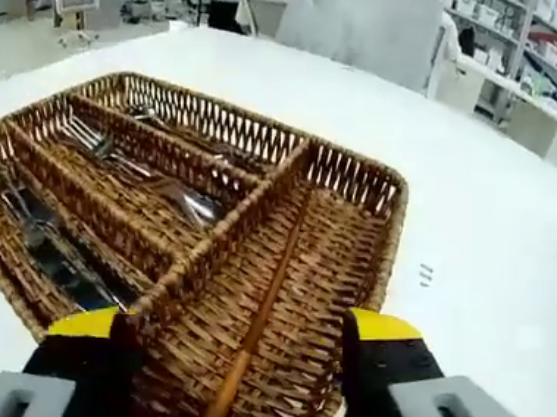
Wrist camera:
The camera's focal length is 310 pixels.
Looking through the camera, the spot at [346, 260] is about 9.1 inches away.
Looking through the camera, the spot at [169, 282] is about 5.6 inches away.
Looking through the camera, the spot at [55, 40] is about 113.8 inches away.
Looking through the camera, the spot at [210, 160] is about 8.9 inches away.
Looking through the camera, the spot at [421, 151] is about 16.6 inches away.
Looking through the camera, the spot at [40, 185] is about 8.6 inches away.
